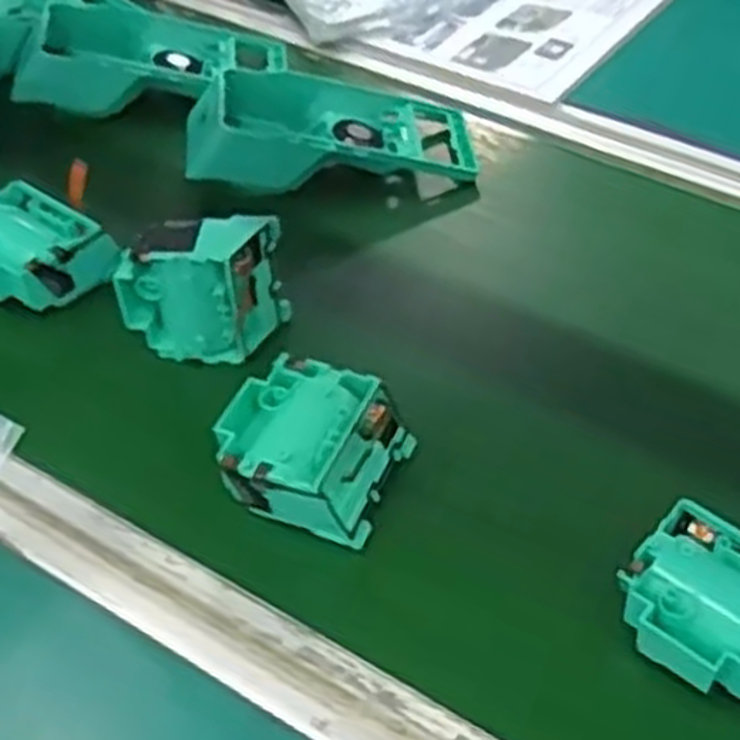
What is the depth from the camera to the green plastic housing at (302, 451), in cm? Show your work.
Edges: (220, 415), (380, 500)
Actual span across the line of sight ≈ 8.8 cm
Span in pixels = √((380 − 220)² + (500 − 415)²) = 181 px
Focal length ≈ 1040 px
Distance from the camera = focal length × actual span ÷ span in pixels = 1040 × 8.8 ÷ 181 = 50.6 cm
